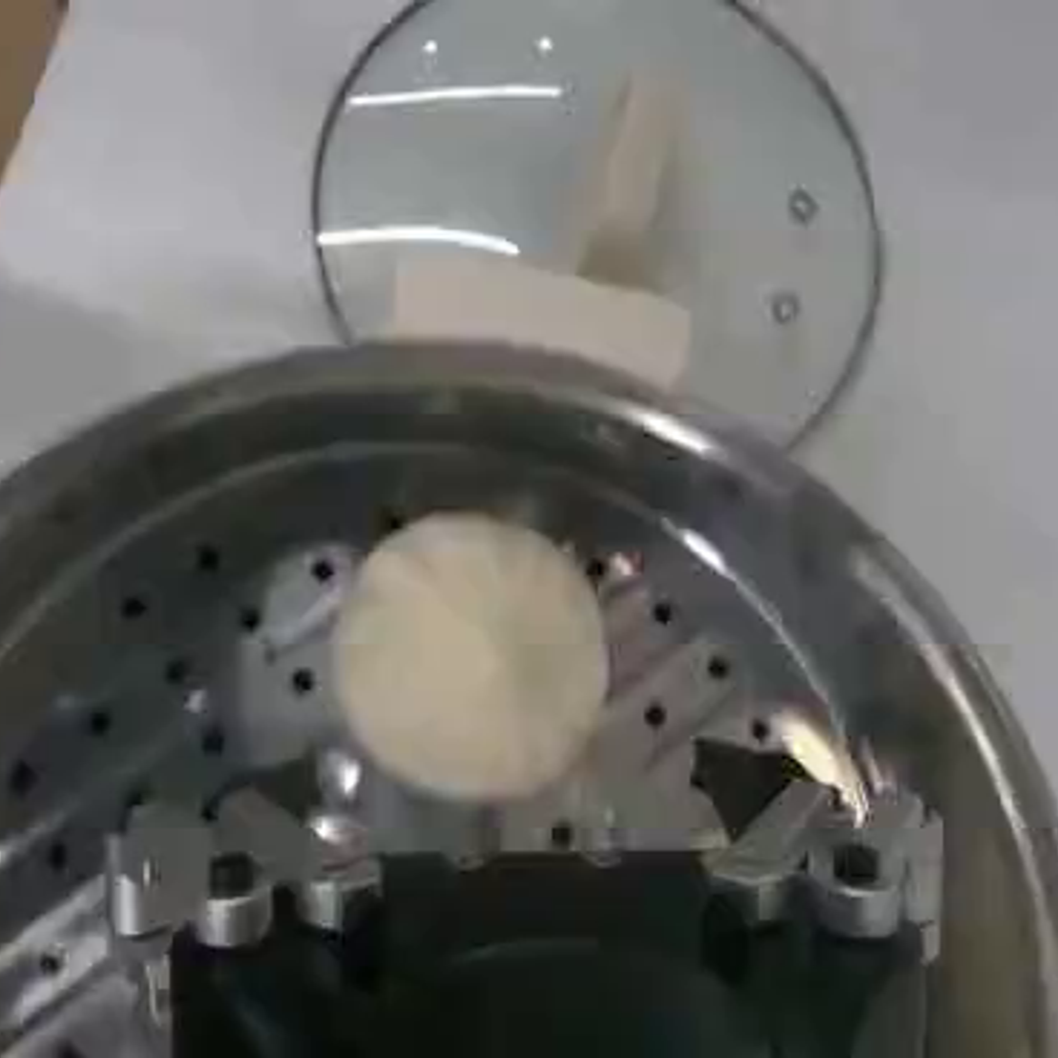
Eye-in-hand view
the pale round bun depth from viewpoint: 22.0 cm
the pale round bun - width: 6.7 cm
